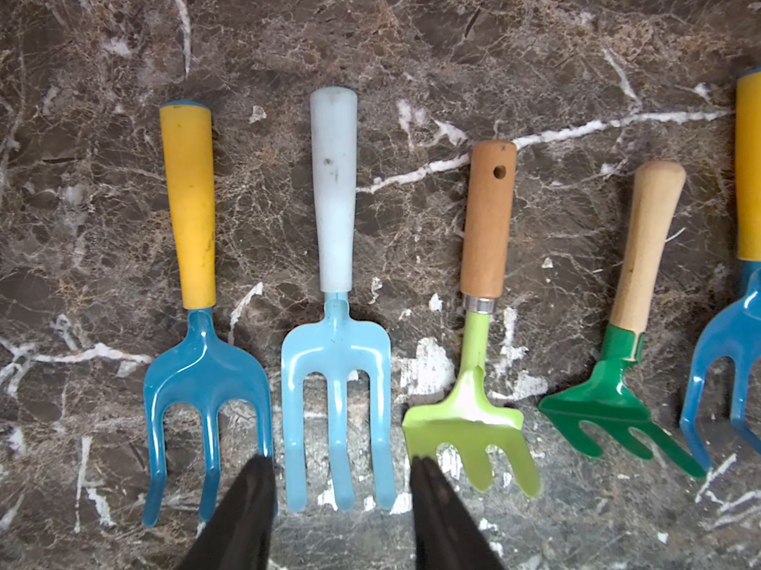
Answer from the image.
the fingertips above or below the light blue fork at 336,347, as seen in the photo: Below.
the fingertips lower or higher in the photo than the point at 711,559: Higher.
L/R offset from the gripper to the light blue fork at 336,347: 0.003 m to the left.
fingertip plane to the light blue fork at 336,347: 0.117 m.
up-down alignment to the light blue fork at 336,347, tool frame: 0.059 m down.
